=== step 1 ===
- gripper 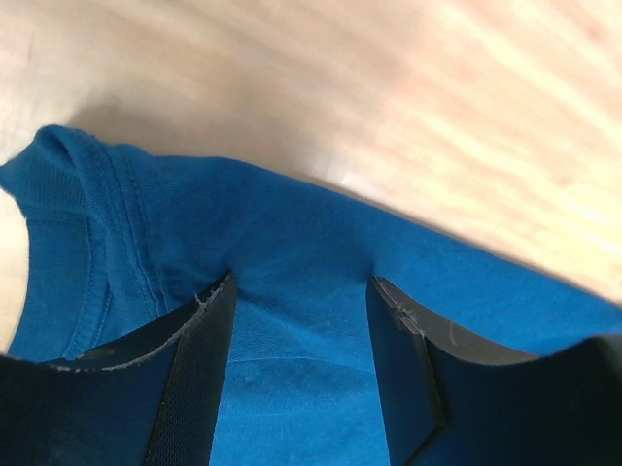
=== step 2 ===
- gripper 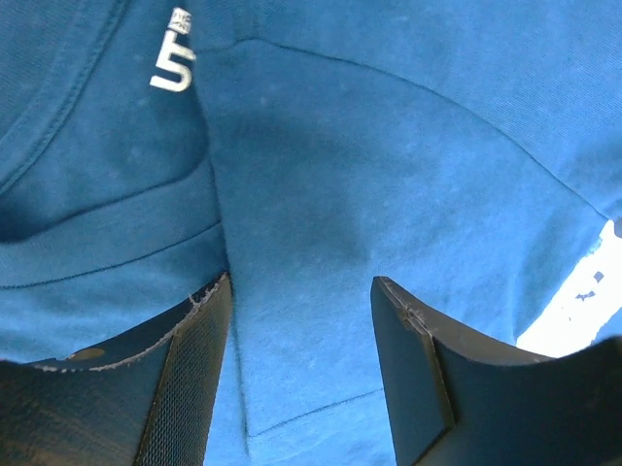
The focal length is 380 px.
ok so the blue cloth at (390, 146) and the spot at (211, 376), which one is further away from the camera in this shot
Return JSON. {"value": "blue cloth at (390, 146)"}
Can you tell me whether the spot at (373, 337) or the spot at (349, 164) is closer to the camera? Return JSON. {"value": "spot at (349, 164)"}
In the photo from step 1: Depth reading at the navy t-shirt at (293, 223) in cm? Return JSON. {"value_cm": 14.6}
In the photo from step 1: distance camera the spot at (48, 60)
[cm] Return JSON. {"value_cm": 10.8}
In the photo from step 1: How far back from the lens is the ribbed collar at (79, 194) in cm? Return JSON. {"value_cm": 12.0}
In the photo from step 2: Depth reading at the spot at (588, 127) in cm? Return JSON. {"value_cm": 17.3}
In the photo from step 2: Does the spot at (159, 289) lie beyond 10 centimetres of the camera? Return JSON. {"value": true}
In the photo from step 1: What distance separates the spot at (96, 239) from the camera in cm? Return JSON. {"value_cm": 13.0}
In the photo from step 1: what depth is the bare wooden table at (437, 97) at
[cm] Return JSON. {"value_cm": 14.1}
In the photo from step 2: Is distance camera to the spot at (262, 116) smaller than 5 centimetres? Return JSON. {"value": false}
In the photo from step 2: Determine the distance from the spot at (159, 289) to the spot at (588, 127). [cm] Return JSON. {"value_cm": 19.8}
